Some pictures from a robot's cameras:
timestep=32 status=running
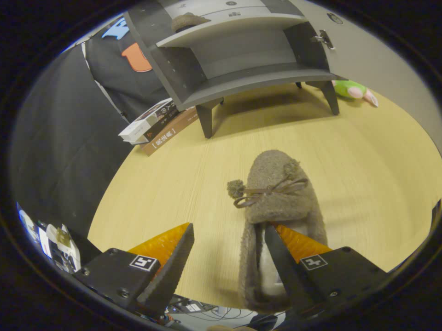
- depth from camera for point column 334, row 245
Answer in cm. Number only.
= 10.7
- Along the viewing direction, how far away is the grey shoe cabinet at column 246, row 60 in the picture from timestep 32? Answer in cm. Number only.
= 38.5
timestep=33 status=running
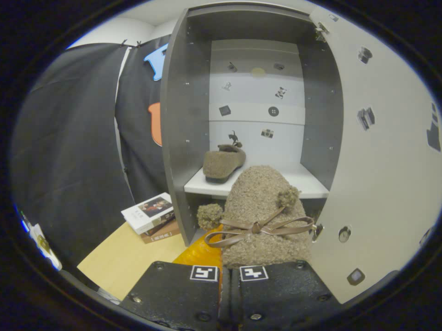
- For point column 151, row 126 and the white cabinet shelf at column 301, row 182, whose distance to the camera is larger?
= point column 151, row 126
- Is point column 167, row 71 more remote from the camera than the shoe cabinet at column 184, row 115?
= No
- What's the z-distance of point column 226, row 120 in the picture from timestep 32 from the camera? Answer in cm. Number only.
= 43.1
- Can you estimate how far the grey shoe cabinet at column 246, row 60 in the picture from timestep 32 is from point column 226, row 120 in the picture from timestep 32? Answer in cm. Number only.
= 27.3
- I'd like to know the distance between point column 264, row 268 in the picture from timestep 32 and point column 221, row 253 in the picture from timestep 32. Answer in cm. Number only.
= 5.7
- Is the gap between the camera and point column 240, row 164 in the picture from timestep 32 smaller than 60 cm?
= Yes
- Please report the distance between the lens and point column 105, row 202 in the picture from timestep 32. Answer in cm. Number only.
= 37.0
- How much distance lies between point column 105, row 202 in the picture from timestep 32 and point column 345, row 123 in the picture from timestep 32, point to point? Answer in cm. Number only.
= 71.5
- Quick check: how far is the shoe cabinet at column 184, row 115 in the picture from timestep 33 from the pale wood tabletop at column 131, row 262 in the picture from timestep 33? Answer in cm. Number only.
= 58.2
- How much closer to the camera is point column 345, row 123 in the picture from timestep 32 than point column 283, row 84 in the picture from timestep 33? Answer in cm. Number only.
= 19.7
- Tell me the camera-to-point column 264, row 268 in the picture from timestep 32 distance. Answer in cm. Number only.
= 12.6
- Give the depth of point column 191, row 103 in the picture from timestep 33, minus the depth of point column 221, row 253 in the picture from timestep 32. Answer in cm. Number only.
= 21.0
